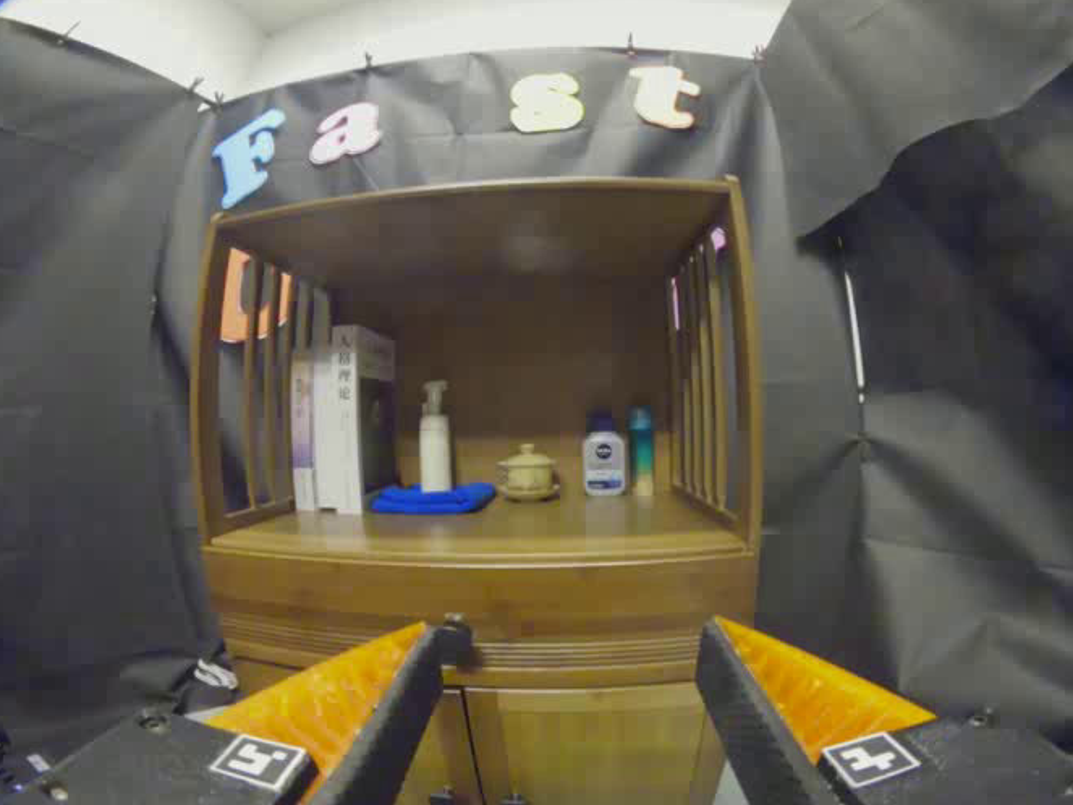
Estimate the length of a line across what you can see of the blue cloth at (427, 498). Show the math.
True span ≈ 15.5 cm
Edges: (374, 498), (492, 498)
Apparent span = 492 − 374 = 118 px
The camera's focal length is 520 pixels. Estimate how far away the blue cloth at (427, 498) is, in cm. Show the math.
Distance = focal length × true span ÷ apparent span = 520 × 15.5 ÷ 118 = 68.3 cm
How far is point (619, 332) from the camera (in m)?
0.784
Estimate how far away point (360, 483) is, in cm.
61.7
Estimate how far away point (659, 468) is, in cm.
77.8
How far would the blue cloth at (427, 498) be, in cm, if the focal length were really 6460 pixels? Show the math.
Distance = focal length × true span ÷ apparent span = 6460 × 15.5 ÷ 118 = 848.6 cm
